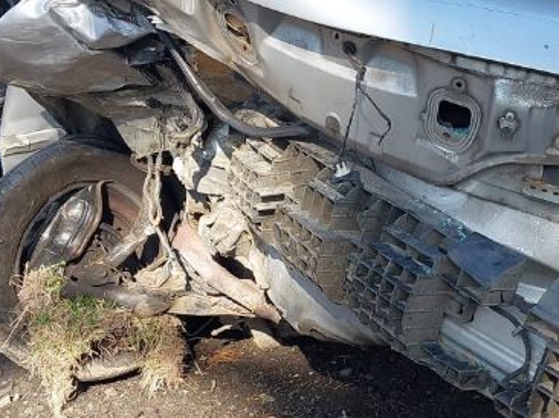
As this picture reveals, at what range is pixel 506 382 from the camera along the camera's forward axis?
206 centimetres

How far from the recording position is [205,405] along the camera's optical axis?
312 cm

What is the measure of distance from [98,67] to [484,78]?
1330 mm

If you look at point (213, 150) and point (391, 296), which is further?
point (213, 150)

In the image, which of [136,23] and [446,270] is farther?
[136,23]

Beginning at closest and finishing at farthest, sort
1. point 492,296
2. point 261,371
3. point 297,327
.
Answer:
point 492,296 → point 297,327 → point 261,371

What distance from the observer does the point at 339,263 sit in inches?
90.9

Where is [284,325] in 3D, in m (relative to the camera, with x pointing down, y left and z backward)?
(0.39, -0.02, -2.99)

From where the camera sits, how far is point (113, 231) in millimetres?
3444

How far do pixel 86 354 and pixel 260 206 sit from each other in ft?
3.35

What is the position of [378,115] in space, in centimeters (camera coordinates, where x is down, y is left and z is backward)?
(-23, -24, -219)

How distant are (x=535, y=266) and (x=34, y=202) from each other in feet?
6.14

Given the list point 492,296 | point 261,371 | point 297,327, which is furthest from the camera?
point 261,371

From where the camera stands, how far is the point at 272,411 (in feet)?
9.94

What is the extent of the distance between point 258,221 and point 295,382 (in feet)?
2.68

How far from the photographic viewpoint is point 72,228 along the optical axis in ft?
11.1

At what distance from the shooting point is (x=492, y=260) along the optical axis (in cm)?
202

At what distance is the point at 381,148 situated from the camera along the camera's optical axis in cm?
222

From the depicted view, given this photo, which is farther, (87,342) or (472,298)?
(87,342)

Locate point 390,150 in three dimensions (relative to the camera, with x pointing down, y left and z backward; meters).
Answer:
(-0.15, -0.28, -2.20)

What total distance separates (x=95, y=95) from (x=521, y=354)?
65.6 inches

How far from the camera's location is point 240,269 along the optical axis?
3.06m

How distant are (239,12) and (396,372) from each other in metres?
1.42
